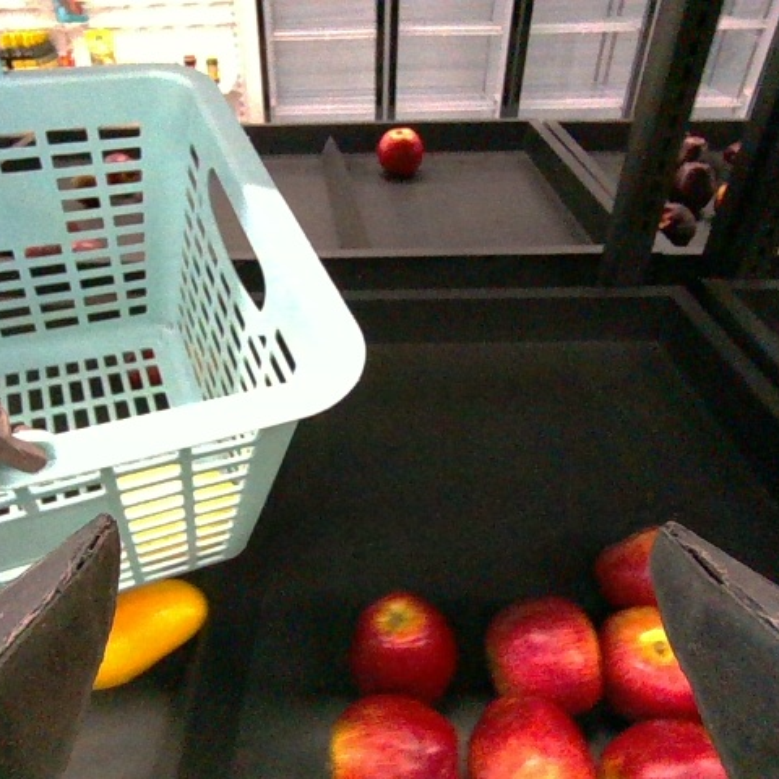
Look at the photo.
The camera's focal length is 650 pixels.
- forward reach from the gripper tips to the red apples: 20.6 centimetres
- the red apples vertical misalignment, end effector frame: down 28.3 centimetres
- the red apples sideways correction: right 12.8 centimetres
